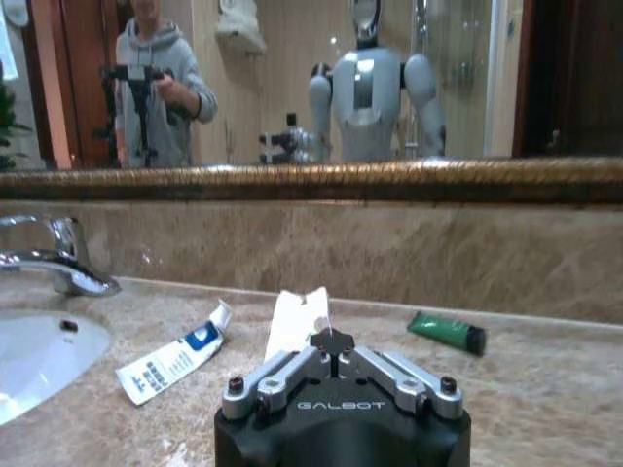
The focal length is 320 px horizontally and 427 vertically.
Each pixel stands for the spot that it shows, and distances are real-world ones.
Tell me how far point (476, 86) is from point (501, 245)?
204.4 centimetres

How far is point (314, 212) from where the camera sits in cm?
54.7

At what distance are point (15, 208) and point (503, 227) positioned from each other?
40.39 inches

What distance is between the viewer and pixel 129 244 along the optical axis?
670 millimetres

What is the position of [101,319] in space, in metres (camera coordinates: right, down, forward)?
(-0.361, 0.101, 0.535)

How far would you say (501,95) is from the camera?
5.731ft

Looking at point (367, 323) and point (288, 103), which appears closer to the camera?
point (367, 323)

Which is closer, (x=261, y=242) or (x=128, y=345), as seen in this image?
(x=128, y=345)

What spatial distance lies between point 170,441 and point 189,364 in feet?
0.347

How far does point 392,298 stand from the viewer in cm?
52.9

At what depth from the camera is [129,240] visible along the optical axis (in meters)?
0.669

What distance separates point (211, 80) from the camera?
229.6 centimetres

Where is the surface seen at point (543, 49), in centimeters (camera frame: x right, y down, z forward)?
(99.3, -62.1, 135.8)

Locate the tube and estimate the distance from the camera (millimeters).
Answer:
(175, 361), 392 millimeters

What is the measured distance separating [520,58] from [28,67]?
7.309 ft

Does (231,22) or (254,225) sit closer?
(254,225)

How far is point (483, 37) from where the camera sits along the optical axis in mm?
2081

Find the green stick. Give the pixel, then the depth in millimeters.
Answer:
(445, 330), 421 millimeters

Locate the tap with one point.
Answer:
(56, 268)

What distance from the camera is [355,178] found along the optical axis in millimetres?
508
